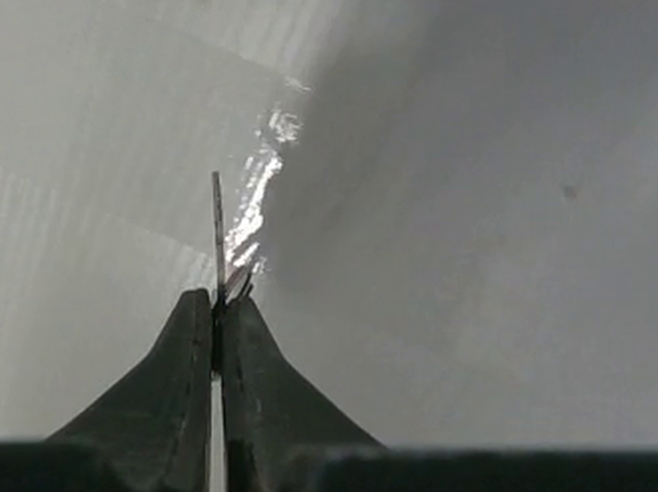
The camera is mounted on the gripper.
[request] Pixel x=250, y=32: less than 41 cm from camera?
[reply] yes
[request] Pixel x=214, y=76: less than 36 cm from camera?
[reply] yes
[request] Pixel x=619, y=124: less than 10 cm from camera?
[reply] no
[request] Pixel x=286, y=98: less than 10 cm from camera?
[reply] no
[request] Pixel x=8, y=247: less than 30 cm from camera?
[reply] yes
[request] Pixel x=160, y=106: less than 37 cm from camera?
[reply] yes
